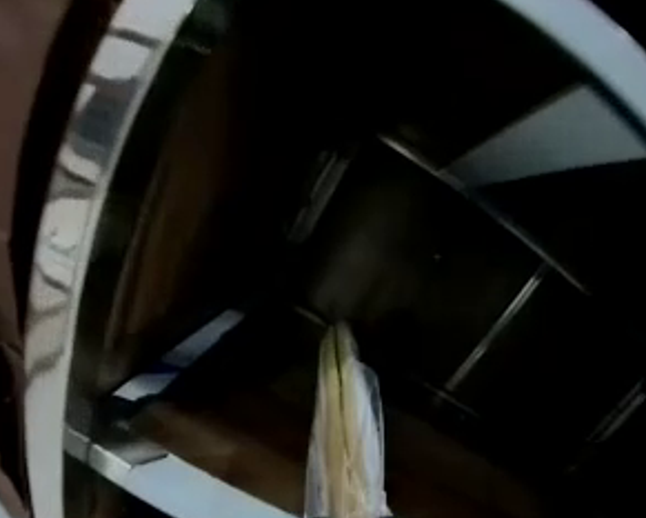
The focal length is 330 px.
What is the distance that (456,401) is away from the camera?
0.490m

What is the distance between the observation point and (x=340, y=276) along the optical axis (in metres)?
0.519

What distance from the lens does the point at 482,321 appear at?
475 mm

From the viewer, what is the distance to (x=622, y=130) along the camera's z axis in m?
0.120

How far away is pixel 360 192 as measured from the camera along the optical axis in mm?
500

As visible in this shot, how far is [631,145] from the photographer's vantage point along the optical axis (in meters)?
0.122

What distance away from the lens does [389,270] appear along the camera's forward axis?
50.2 centimetres

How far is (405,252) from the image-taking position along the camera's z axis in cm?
49.4

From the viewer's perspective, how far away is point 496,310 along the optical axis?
46.8cm
